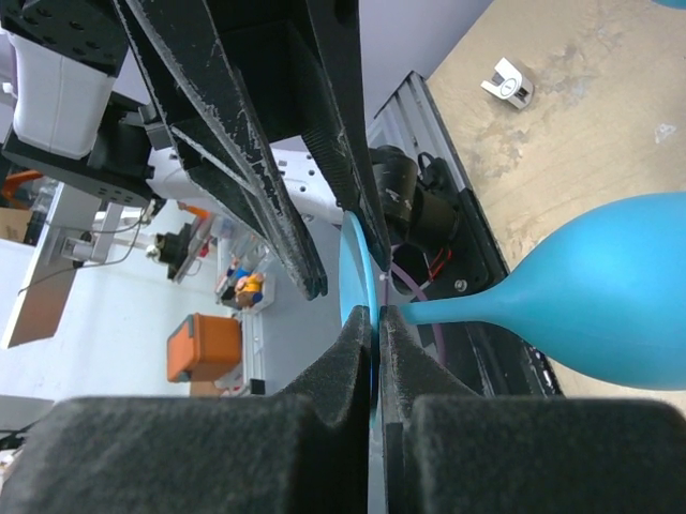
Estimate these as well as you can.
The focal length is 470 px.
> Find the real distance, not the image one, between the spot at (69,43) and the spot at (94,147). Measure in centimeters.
20.6
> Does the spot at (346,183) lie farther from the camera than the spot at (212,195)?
No.
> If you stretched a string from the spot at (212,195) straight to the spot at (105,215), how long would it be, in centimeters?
101.6
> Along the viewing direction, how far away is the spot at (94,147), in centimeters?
44.5
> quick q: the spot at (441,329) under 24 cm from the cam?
No.
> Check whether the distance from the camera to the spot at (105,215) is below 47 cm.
No.
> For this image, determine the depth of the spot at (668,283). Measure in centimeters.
13.9
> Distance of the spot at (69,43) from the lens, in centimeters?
25.7
